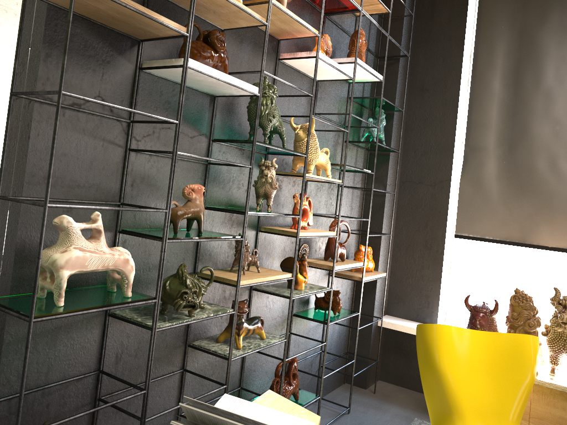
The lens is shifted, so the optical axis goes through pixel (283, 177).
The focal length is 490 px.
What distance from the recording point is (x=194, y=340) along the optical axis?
2.43m

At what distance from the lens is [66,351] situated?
1.83m

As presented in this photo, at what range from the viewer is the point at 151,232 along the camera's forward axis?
201 cm

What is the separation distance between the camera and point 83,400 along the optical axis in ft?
6.27

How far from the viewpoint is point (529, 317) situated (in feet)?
10.1

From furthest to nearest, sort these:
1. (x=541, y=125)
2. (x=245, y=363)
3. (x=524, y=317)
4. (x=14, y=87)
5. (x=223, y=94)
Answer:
1. (x=541, y=125)
2. (x=524, y=317)
3. (x=245, y=363)
4. (x=223, y=94)
5. (x=14, y=87)

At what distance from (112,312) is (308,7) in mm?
2169

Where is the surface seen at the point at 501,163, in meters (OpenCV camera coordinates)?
(1.73, -0.11, 3.87)

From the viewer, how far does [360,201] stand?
405 cm

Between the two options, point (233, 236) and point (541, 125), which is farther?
point (541, 125)

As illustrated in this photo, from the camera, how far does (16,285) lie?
65.0 inches

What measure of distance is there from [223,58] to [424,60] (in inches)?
103

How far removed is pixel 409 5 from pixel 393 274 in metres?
2.30

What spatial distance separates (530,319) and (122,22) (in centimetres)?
290

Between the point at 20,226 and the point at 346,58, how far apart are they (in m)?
2.23

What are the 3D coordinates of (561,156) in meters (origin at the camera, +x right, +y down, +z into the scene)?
(2.06, -0.15, 3.63)

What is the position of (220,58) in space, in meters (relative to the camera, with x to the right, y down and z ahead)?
(-0.27, -0.52, 2.14)

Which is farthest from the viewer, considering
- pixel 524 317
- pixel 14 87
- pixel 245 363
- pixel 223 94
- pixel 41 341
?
pixel 524 317

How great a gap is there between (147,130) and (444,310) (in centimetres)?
316

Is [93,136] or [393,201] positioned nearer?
[93,136]

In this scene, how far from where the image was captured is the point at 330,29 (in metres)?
3.40

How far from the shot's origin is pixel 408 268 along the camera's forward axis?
13.7 feet
